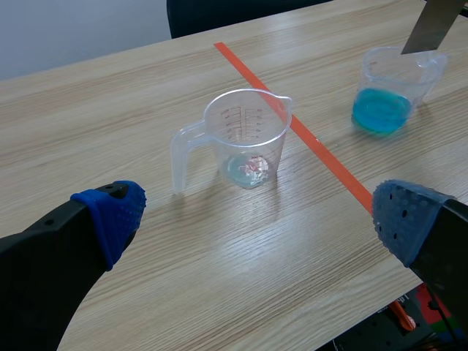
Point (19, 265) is 224 millimetres above the table.
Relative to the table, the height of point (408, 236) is 201 millimetres.
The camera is 282 millimetres above the table.
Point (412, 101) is 56 millimetres above the table.
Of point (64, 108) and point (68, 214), point (68, 214) is higher.
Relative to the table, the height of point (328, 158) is 0 millimetres.
